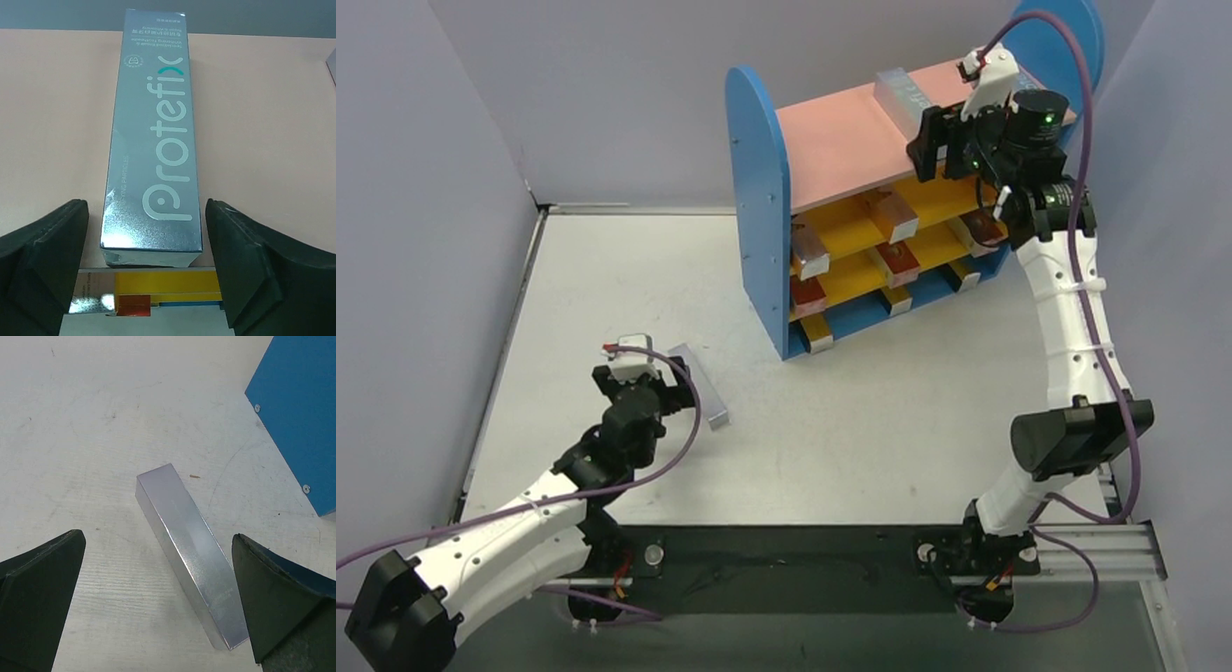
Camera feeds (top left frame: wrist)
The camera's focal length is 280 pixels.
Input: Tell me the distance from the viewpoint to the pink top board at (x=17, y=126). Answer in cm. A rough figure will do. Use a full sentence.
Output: Looking through the camera, the pink top board at (x=17, y=126) is about 19 centimetres away.
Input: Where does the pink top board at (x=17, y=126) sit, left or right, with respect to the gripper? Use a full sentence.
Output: In the photo, the pink top board at (x=17, y=126) is found to the left of the gripper.
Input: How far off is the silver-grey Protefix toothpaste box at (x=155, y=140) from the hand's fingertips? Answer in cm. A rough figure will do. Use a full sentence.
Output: The straight-line distance between the gripper tips and the silver-grey Protefix toothpaste box at (x=155, y=140) is 4 centimetres.
